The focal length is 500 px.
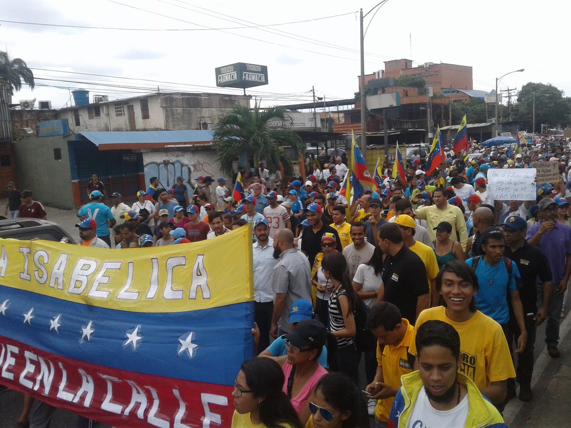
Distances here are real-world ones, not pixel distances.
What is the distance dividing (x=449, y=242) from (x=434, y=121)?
176ft

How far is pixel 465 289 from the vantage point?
3.01 m

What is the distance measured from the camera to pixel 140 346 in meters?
3.69

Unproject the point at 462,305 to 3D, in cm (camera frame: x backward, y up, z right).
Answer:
(-300, -55, 106)

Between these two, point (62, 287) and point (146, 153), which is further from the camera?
point (146, 153)

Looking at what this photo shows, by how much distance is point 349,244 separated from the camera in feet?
20.2

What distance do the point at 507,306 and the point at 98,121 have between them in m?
39.5

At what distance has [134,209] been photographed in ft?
33.5

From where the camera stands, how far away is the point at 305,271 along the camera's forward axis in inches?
196

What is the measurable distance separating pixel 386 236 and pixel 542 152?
26185 millimetres

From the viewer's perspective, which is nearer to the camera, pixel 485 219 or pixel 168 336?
pixel 168 336

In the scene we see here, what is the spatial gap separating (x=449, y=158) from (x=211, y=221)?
23.7 metres

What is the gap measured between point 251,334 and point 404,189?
373 inches

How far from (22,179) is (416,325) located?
959 inches

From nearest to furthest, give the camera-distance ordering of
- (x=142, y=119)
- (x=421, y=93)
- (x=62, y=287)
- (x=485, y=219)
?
1. (x=62, y=287)
2. (x=485, y=219)
3. (x=142, y=119)
4. (x=421, y=93)

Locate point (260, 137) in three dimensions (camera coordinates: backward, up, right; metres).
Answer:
(-18.33, 2.80, -0.90)

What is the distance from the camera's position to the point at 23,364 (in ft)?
14.6

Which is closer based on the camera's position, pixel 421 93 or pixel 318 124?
pixel 318 124

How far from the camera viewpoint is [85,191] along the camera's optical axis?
856 inches

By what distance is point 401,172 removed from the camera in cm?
1270

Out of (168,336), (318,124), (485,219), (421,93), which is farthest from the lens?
(421,93)

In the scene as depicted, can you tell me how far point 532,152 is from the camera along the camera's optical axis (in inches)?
920

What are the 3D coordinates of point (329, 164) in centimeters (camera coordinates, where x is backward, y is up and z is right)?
(-2061, 203, 179)
